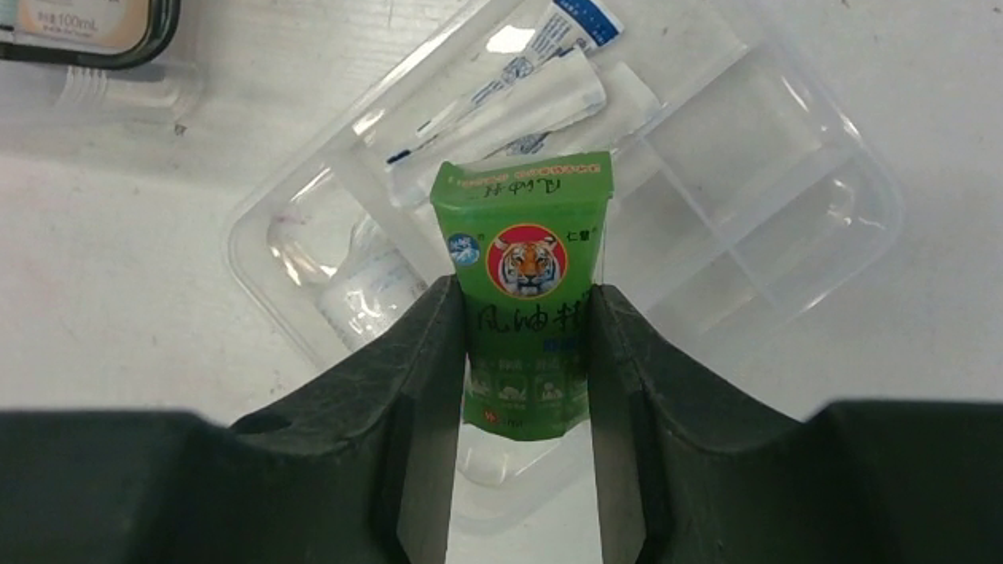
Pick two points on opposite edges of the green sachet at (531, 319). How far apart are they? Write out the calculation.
Actual span ≈ 6.0 cm
Edges: (520, 164), (541, 439)
Span in pixels = √((541 − 520)² + (439 − 164)²) = 276 px
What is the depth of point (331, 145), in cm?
26.7
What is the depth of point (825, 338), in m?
0.266
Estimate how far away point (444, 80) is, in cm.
26.2
